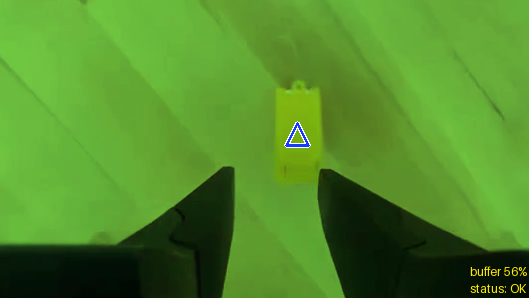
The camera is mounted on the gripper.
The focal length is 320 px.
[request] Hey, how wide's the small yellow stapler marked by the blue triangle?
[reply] 0.7 inches.
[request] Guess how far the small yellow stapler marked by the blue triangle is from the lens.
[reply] 4.6 inches.
